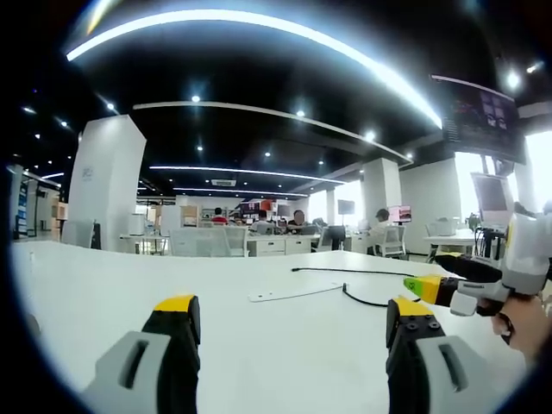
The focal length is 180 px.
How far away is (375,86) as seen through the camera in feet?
6.58

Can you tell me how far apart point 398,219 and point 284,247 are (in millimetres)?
2857

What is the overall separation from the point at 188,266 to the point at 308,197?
614.8cm

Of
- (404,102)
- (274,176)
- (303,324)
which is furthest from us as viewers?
(274,176)

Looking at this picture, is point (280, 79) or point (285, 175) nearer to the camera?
point (280, 79)

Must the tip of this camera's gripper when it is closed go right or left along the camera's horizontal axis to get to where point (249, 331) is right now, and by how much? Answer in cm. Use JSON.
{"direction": "left", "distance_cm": 6.8}

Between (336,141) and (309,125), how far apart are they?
917 mm

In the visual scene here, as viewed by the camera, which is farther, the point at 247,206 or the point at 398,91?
the point at 247,206

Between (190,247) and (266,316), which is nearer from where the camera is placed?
(266,316)

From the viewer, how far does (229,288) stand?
1.589 ft

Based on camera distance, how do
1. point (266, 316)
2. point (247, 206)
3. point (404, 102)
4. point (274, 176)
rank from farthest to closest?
point (274, 176), point (247, 206), point (404, 102), point (266, 316)

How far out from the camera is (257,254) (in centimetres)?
236.4

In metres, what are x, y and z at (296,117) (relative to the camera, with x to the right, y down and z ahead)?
(0.112, -1.544, 2.705)

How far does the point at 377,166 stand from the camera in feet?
13.88

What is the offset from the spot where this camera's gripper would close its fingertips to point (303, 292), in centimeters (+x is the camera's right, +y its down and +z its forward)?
(4.0, 17.0, 33.6)

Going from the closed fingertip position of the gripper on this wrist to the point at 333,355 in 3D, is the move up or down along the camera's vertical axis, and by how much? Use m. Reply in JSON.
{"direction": "down", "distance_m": 0.156}

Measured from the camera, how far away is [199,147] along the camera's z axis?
384.9cm

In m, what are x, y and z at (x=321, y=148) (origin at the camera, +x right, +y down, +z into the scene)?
(0.785, -1.557, 4.262)

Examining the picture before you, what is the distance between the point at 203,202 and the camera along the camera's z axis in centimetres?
547.5

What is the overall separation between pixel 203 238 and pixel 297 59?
2278 millimetres

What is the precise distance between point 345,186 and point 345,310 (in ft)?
22.73

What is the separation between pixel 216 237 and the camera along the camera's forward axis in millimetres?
1204

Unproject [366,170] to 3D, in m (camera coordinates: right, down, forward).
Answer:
(2.116, -1.147, 4.626)

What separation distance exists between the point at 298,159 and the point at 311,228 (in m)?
2.27

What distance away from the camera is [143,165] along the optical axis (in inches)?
161.96

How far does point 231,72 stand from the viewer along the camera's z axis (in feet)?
6.09

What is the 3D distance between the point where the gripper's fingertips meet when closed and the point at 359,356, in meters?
0.20
